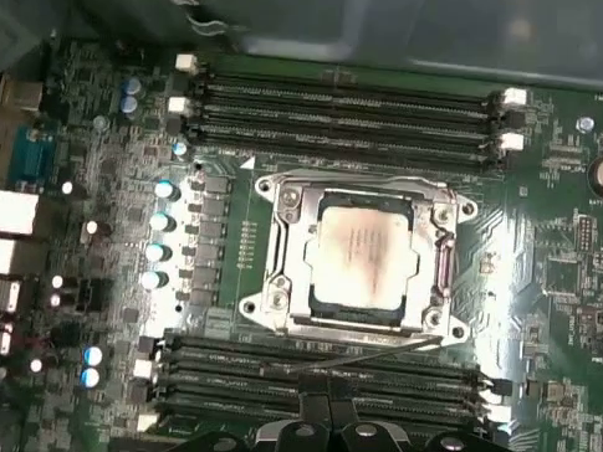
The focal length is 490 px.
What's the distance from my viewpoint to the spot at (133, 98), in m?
0.228
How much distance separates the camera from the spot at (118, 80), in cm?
23.8
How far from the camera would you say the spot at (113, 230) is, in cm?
23.1
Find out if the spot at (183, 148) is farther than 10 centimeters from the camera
Yes
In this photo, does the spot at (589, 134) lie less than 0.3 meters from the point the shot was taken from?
Yes
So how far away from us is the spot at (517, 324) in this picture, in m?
0.225
